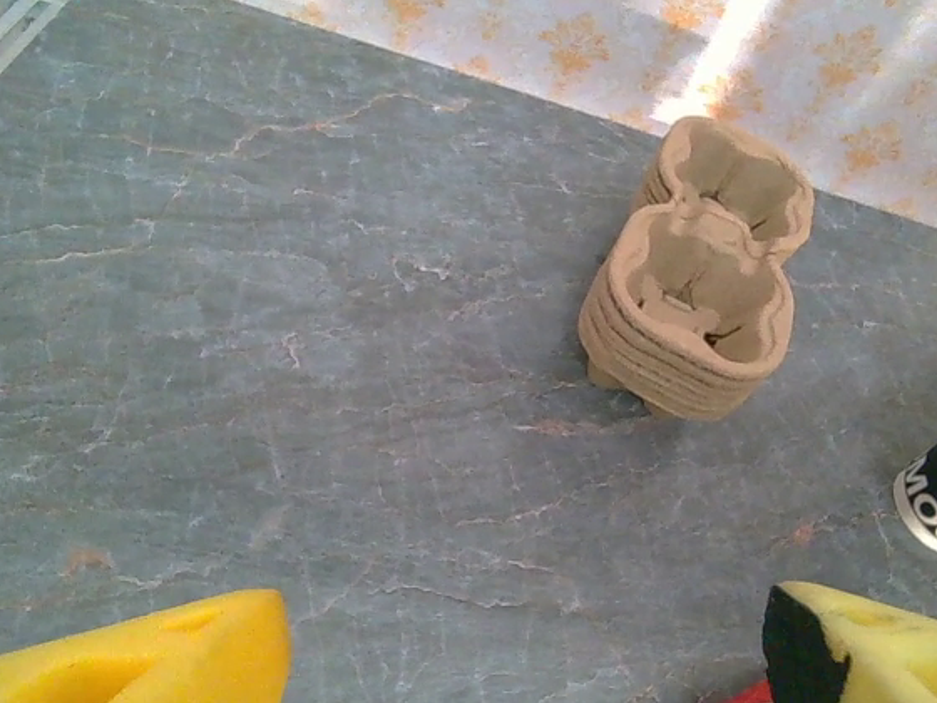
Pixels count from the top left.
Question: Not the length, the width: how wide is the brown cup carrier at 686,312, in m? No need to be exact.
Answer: My estimate is 0.11 meters.

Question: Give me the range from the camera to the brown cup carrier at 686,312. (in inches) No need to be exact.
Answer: Somewhere near 16 inches.

